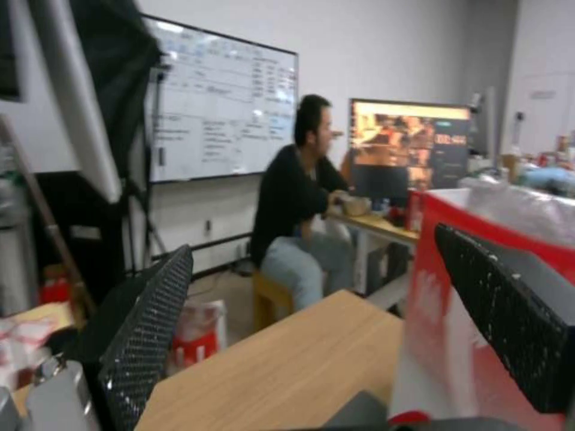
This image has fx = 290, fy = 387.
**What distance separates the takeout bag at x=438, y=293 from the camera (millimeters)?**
roughly 317 mm

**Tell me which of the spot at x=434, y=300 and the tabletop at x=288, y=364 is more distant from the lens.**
the tabletop at x=288, y=364

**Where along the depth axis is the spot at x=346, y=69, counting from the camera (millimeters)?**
roughly 3387 mm

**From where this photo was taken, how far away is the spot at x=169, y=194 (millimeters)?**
roughly 2393 mm

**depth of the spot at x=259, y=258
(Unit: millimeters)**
roughly 1810 mm

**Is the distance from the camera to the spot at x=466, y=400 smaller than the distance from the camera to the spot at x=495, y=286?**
no

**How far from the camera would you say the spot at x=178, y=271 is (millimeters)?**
roughly 107 mm

